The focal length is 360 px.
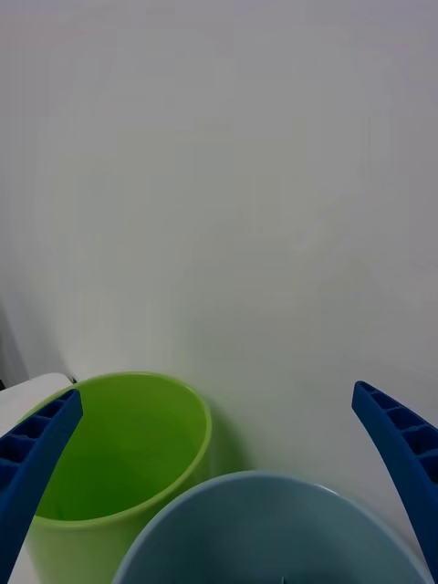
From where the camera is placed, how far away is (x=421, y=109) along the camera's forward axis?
153 millimetres

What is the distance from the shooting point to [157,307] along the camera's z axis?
1.258ft

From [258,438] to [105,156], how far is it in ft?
1.056

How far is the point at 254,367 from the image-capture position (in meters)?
0.287

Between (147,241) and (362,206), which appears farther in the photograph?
(147,241)

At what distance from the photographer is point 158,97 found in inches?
11.30

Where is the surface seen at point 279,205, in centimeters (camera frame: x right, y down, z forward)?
(4.0, -5.6, 22.5)

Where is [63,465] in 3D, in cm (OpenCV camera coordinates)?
(-14.8, 16.7, 34.6)

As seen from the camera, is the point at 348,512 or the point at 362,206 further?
the point at 348,512

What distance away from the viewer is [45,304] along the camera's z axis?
0.739 m

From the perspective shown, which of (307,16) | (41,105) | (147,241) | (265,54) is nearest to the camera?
(307,16)

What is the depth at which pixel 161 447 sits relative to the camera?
1.256 feet

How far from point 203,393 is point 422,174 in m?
0.272

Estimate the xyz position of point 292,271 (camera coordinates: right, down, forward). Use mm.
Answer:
(50, -15, 231)

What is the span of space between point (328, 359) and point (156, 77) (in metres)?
0.251

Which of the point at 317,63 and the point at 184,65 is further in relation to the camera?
the point at 184,65

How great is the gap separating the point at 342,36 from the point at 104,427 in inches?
14.95

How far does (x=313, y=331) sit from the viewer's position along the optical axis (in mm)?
231

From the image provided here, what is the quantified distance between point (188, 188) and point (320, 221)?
0.413ft

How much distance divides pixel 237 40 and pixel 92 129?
22.8 cm

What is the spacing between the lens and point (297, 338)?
0.798 feet

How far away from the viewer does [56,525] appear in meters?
0.219

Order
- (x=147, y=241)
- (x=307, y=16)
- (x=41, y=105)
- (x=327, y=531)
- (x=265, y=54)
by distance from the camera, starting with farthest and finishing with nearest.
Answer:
(x=41, y=105) > (x=147, y=241) > (x=327, y=531) > (x=265, y=54) > (x=307, y=16)
